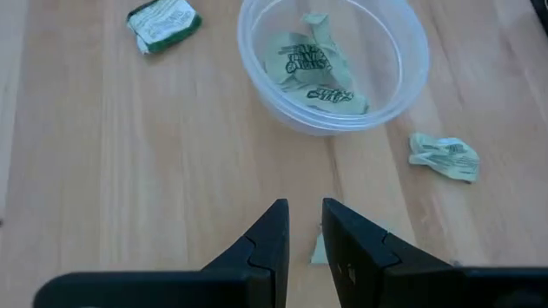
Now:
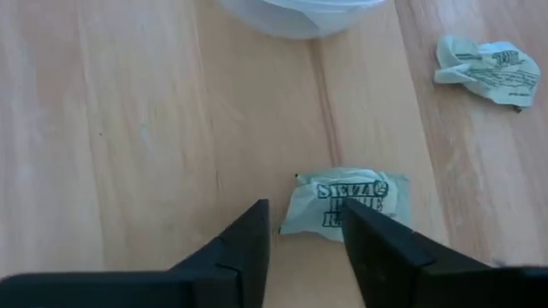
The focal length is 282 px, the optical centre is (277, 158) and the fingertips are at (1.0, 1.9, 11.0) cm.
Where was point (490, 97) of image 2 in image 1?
[447, 174]
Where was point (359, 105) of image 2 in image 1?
[359, 179]
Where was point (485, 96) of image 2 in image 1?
[444, 173]
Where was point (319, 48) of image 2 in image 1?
[332, 140]
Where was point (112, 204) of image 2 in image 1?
[195, 241]
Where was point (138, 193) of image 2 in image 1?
[212, 235]
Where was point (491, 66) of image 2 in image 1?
[445, 153]
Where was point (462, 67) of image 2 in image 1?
[426, 154]
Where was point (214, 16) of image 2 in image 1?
[263, 120]
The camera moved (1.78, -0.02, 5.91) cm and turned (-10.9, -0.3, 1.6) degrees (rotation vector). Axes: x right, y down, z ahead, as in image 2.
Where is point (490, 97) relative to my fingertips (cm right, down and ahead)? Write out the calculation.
Match in image 1: (447, 174)
Lens distortion: small
Without the rotation = (447, 174) rotated by (10.9, 0.3, -1.6) degrees = (450, 115)
Disparity in x = 450 - 490 = -40 px
Pixels from centre = 450 - 277 = 173 px
Depth = (focal length · move right - pixels from centre · move ahead) / disparity = (282 · 1.78 - 173 · 5.91) / (-40) = (501.96 - 1022.43) / (-40) = -520.47 / (-40) = 13.0 cm
Right of the camera = (x - centre x) · depth / focal length = (490 - 277) · 13.0 / 282 = 9.8 cm
Down from the camera = (y - centre y) · depth / focal length = (97 - 158) · 13.0 / 282 = -2.8 cm
Offset = (right, down, depth) - fingertips = (9.8, -2.8, 13.0) - (1.0, 1.9, 11.0) = (8.8, -4.7, 2.0) cm
Between the fingers? no
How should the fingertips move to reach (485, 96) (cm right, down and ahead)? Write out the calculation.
Match in image 1: (444, 173)
Lens distortion: small
Without the rotation = (444, 173) rotated by (10.9, 0.3, -1.6) degrees = (447, 114)
Disparity in x = 447 - 485 = -38 px
Pixels from centre = 447 - 277 = 170 px
Depth = (focal length · move right - pixels from centre · move ahead) / disparity = (282 · 1.78 - 170 · 5.91) / (-38) = (501.96 - 1004.7) / (-38) = -502.74 / (-38) = 13.2 cm
Right of the camera = (x - centre x) · depth / focal length = (485 - 277) · 13.2 / 282 = 9.7 cm
Down from the camera = (y - centre y) · depth / focal length = (96 - 158) · 13.2 / 282 = -2.9 cm
Offset = (right, down, depth) - fingertips = (9.7, -2.9, 13.2) - (1.0, 1.9, 11.0) = (8.7, -4.8, 2.2) cm
Between the fingers? no
